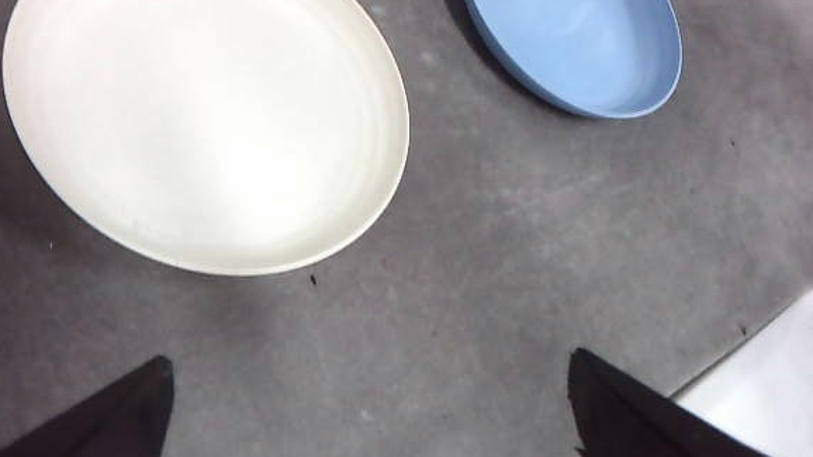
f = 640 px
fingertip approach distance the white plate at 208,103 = 23.7 centimetres
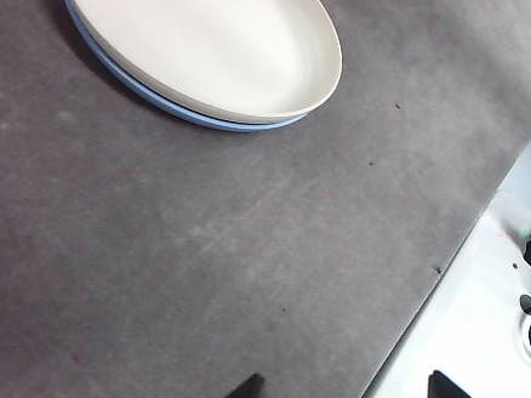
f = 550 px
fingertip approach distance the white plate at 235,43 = 35.3 centimetres
